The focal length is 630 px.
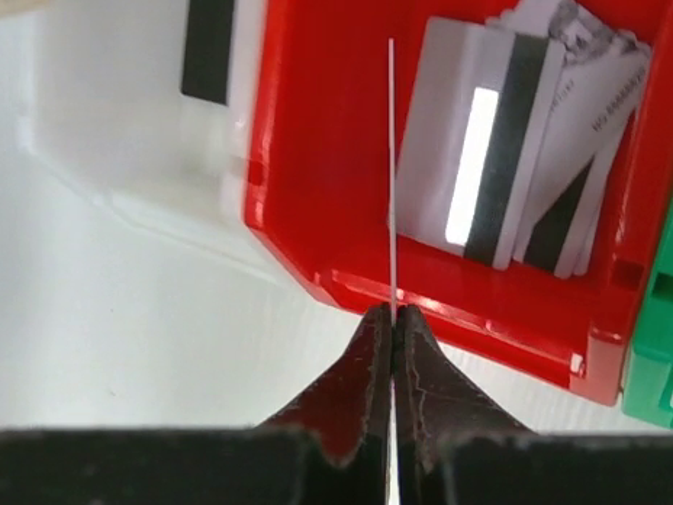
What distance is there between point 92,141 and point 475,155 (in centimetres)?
22.8

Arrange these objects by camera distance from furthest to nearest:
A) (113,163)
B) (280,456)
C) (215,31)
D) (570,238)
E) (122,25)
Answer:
(113,163) > (122,25) > (215,31) > (570,238) > (280,456)

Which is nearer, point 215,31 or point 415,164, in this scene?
point 415,164

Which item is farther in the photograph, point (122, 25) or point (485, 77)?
point (122, 25)

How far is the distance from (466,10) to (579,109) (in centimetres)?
5.7

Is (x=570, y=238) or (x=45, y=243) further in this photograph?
(x=45, y=243)

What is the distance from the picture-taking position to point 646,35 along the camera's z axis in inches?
7.67

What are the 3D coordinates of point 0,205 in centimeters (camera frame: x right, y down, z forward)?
(-21.3, -3.0, 42.2)

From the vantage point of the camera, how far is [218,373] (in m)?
0.340

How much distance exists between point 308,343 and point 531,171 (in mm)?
137

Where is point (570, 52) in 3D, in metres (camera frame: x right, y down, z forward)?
(0.080, -0.068, 0.206)

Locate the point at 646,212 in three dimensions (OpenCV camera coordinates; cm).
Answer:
(7.2, -0.9, 13.9)

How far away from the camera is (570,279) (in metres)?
0.222

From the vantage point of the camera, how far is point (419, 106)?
0.241 m

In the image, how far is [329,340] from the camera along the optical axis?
11.61 inches

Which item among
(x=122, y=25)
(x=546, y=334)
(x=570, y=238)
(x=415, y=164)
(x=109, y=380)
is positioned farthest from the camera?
(x=109, y=380)

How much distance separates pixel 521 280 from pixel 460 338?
0.121ft

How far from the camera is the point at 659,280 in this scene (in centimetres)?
14.2

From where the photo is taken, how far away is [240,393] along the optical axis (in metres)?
0.334

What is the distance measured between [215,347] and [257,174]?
16.3 centimetres

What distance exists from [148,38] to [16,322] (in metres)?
0.224

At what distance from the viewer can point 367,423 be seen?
80 mm

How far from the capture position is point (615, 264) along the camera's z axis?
0.473 ft
